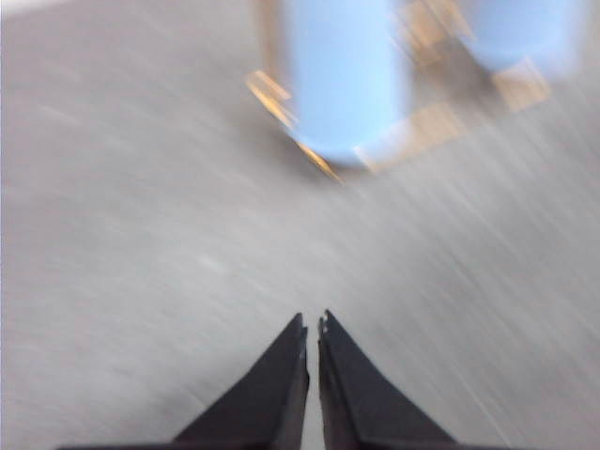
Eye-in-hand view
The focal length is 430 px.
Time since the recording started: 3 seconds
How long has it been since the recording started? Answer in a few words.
3 seconds

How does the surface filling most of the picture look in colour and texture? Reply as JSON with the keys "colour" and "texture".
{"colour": "grey", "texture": "blurry, mottled with paler patches"}

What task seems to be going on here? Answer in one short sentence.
The gripper seems to be moving around near some blue objects, but the exact task isn't clear.

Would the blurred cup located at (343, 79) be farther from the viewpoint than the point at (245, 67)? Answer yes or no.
No.

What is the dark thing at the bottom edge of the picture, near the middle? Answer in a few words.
The gripper's two dark fingers

